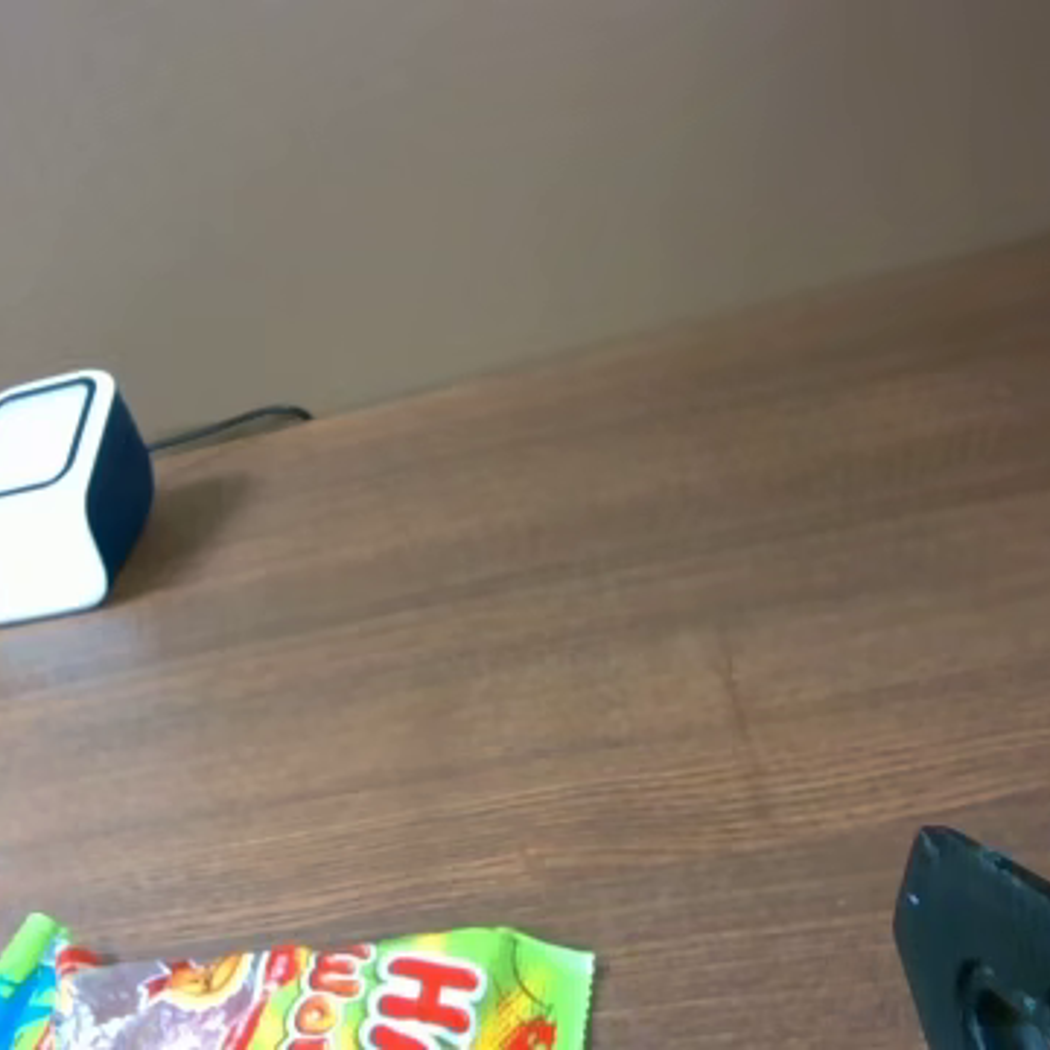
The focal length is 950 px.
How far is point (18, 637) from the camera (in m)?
0.488
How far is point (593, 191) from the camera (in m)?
0.551
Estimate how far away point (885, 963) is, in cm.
23.4
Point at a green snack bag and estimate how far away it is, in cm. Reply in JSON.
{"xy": [473, 990], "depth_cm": 23.6}
